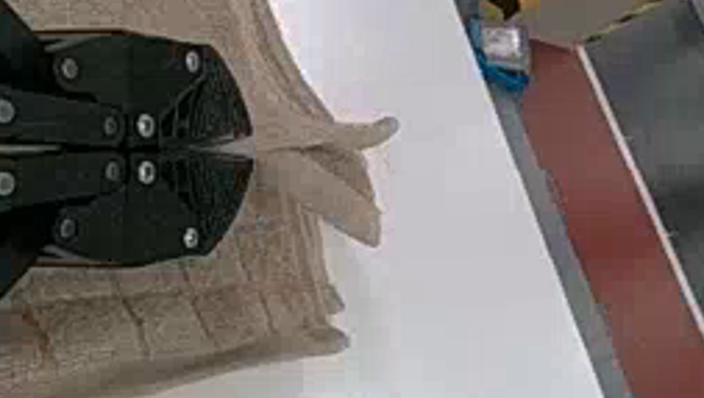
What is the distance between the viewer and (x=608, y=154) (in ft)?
8.826

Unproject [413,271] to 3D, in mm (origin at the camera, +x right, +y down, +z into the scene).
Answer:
(36, 42, 354)

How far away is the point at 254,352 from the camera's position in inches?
10.45

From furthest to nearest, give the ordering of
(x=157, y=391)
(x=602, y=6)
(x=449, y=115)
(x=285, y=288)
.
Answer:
(x=602, y=6) → (x=449, y=115) → (x=285, y=288) → (x=157, y=391)

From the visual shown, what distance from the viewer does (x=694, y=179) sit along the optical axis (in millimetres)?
3364

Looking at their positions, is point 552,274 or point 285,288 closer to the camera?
point 285,288

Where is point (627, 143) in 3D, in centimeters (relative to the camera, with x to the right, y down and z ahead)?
(140.1, -27.7, 289.9)

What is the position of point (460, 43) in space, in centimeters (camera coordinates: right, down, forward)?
(9.0, -12.9, 48.7)

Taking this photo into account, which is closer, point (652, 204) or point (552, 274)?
point (552, 274)

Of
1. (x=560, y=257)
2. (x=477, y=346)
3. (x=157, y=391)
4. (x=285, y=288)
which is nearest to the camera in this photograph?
(x=157, y=391)

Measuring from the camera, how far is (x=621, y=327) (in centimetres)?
215.4

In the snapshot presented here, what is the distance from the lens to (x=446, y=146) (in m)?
0.422

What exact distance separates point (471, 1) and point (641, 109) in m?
1.570

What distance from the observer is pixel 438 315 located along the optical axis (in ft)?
1.157

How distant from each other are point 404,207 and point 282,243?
10.5 cm

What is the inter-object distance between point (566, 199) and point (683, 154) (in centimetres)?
168.9

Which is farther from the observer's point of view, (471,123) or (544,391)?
(471,123)

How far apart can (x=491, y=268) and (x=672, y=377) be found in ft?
7.420

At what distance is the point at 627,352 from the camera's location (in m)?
2.099

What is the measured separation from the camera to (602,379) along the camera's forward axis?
194.5cm

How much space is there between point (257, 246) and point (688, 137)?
407.8 centimetres

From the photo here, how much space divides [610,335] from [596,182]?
27.92 inches

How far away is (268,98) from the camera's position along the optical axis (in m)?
0.313
